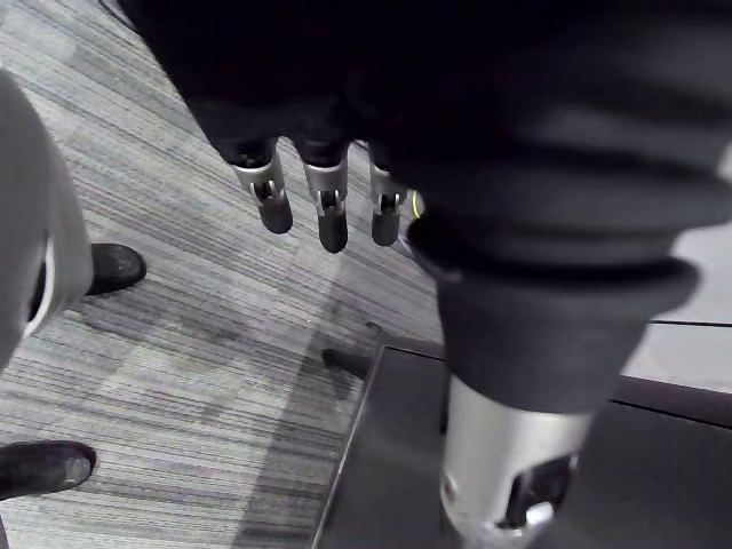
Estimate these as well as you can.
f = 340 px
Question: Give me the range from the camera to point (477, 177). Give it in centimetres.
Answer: 6.5

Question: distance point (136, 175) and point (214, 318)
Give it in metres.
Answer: 0.232

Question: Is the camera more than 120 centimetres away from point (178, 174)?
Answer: no

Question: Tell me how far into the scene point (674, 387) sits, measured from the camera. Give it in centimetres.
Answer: 20.3

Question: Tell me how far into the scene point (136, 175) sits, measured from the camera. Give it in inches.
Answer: 19.8

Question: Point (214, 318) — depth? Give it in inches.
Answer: 21.3

